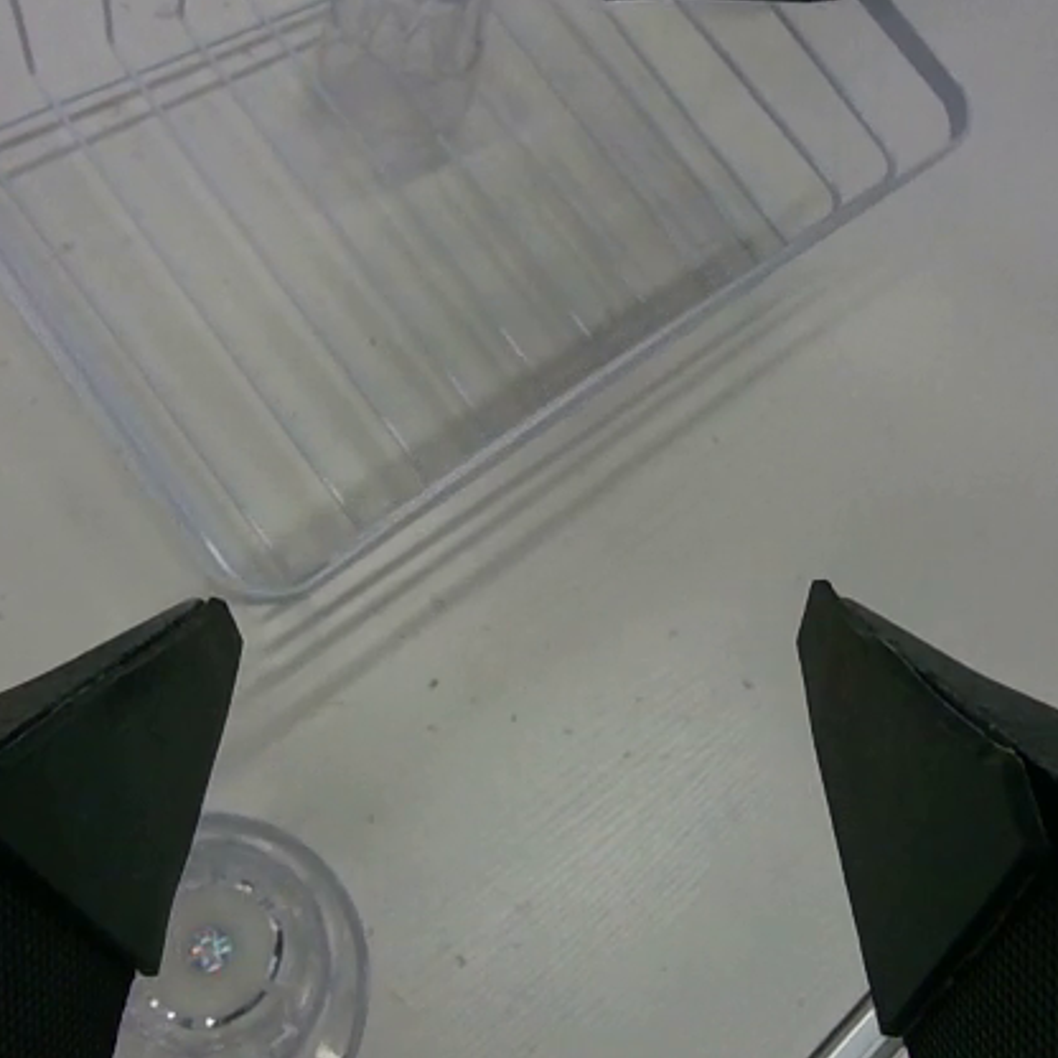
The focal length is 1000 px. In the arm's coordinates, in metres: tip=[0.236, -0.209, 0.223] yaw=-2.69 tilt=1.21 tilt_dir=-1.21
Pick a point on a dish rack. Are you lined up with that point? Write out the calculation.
Dish rack: at (311, 331)
Going straight down, the gripper lands at: (373, 787)
Gap right in the picture ~ -0.035 m
Gap up in the picture ~ 0.166 m
Picture right, in the arm's axes = (cos(yaw), sin(yaw)) = (cos(-2.69), sin(-2.69)) = (-0.900, -0.436)
Picture up, in the arm's axes = (-sin(yaw), cos(yaw)) = (0.436, -0.900)
Move = gap right * picture right + gap up * picture up = -0.035 * (-0.900, -0.436) + 0.166 * (0.436, -0.900) = (0.104, -0.134) m
Target = tip + move = (0.236, -0.209) + (0.104, -0.134) = (0.340, -0.343) m
Distance to move = sqrt(0.104**2 + (-0.134)**2) = 0.170 m
Lined up (within 0.02 m)? 0.170 >= 0.02, so no
